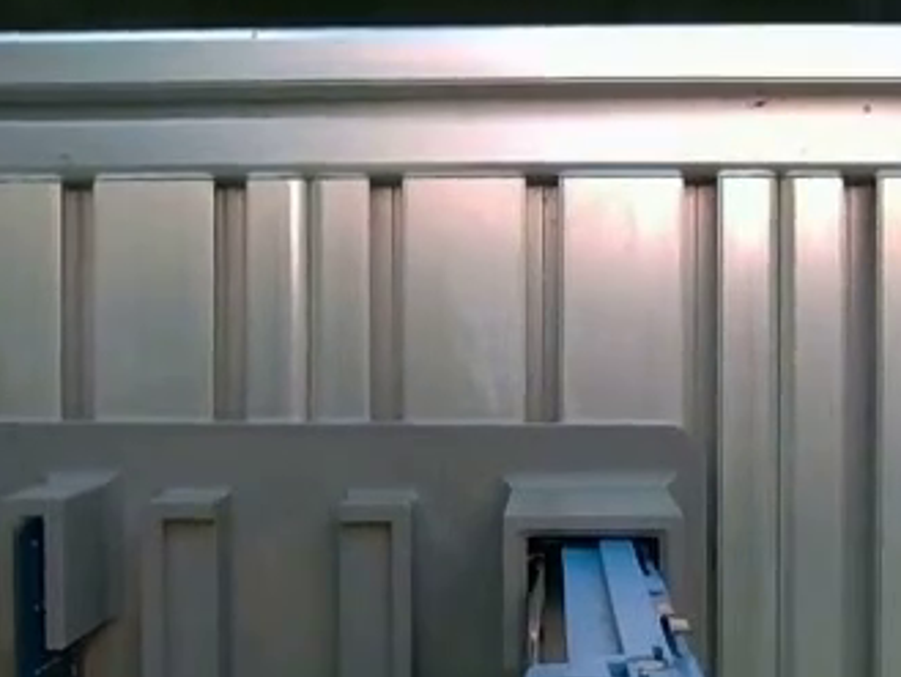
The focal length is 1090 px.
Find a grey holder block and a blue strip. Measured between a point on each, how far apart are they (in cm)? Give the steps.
Grey holder block: pixel (376, 582), depth: about 25.9 cm
Blue strip: pixel (47, 675), depth: about 25.2 cm
Gap in the image plane: about 7.9 cm
Depth gap = 25.9 - 25.2 = 0.7 cm
Total distance = sqrt(gap in the image plane^2 + depth gap^2) = sqrt(7.9^2 + 0.7^2) = 7.9 cm
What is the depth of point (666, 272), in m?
0.272
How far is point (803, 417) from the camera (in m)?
0.272
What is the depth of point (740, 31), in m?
0.271
